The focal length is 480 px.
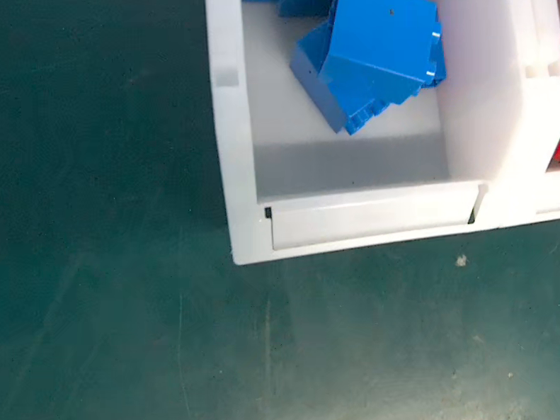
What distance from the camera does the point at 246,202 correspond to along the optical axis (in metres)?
0.177

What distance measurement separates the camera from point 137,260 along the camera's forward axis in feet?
0.755

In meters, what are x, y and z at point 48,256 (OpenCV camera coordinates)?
(-0.089, 0.016, 0.228)

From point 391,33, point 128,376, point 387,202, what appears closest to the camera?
point 391,33

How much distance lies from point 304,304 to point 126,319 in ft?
0.240

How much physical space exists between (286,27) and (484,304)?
16.7cm

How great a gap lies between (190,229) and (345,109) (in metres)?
0.085

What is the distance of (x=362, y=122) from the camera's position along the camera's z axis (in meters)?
0.212

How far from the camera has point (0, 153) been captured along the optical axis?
229 mm

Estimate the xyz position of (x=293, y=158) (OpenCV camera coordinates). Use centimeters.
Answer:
(0.8, -2.3, 23.3)

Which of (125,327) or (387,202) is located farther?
(125,327)

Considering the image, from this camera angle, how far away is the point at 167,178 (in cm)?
23.1

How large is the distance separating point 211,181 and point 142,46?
2.53 inches

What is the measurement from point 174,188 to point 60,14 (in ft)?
0.276

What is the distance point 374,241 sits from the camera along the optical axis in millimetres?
203

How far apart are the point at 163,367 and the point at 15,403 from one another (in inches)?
2.07

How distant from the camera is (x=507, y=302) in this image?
23.8 cm

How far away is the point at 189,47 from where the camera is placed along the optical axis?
0.233 m

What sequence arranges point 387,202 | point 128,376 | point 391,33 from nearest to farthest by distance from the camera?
point 391,33 < point 387,202 < point 128,376

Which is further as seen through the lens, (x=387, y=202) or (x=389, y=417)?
(x=389, y=417)

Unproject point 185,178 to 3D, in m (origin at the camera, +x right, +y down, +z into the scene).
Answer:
(-0.039, -0.014, 0.232)

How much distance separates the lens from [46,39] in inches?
9.07

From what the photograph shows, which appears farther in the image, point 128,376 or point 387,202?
point 128,376
